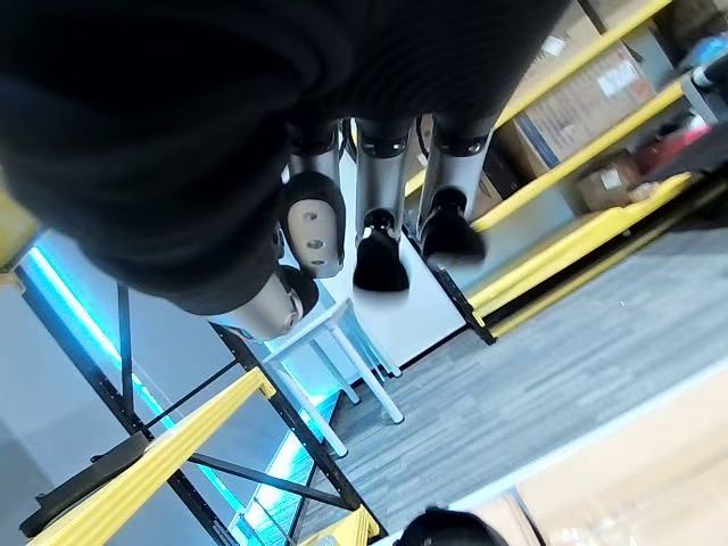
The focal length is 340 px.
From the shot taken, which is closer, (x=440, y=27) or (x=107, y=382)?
(x=440, y=27)

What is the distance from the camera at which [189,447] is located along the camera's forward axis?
616 mm

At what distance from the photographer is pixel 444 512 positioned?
0.339 meters

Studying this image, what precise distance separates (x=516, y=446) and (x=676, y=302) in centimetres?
77.1

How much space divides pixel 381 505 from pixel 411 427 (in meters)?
0.454

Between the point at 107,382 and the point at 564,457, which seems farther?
the point at 107,382

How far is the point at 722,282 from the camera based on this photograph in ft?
3.651

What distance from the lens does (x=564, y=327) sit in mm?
1552

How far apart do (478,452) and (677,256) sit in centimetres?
120.7

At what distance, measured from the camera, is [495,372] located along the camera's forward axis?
5.250 feet

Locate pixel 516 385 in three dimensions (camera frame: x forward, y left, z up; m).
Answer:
(1.394, -0.666, -0.405)

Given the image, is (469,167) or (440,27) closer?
(440,27)

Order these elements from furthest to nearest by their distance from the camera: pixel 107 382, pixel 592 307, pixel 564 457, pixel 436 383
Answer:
pixel 436 383 → pixel 592 307 → pixel 107 382 → pixel 564 457

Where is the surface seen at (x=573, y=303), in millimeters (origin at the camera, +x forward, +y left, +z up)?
(1705, -1099, -87)

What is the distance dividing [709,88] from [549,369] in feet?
3.305

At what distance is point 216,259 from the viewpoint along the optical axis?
69 millimetres

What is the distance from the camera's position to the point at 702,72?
91.3 centimetres

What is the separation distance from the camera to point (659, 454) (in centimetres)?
26.1

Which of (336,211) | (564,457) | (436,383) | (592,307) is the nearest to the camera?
(336,211)

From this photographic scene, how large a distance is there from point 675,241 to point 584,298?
460 mm

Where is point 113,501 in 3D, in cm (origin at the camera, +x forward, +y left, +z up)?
(46.9, 33.0, -29.7)

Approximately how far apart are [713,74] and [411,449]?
159.2 centimetres

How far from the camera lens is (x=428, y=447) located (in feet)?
4.620
